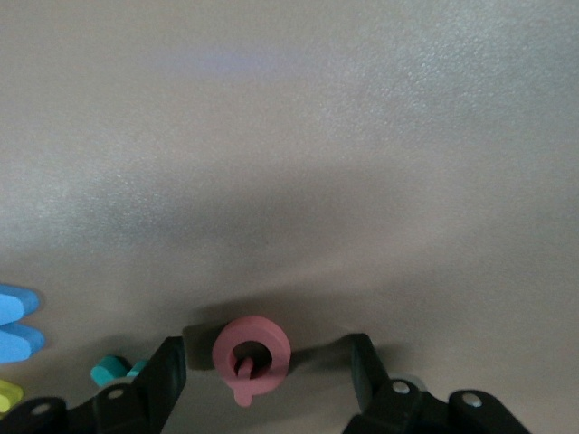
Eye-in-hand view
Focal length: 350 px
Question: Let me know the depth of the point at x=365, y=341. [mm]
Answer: Roughly 141 mm.

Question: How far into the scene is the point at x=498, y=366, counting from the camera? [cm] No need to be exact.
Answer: It's 14 cm away.

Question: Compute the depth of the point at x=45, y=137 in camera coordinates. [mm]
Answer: 140 mm.

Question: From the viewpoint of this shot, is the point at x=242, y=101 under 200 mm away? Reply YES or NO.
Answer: YES

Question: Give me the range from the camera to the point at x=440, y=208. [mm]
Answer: The point at x=440, y=208 sits about 132 mm away.

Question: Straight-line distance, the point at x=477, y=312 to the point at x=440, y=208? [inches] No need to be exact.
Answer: That's roughly 2 in.

